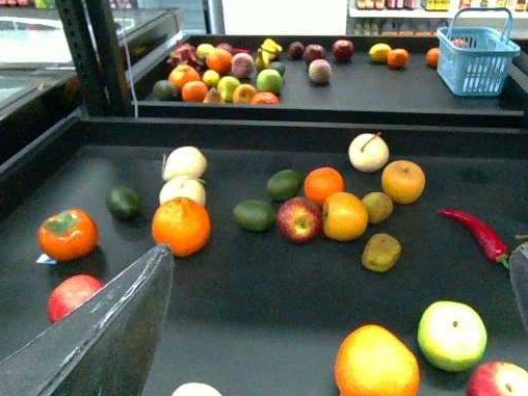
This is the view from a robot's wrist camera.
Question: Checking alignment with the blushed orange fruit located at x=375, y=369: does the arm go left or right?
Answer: right

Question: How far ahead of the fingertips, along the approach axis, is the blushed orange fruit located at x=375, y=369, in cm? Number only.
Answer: 20.9

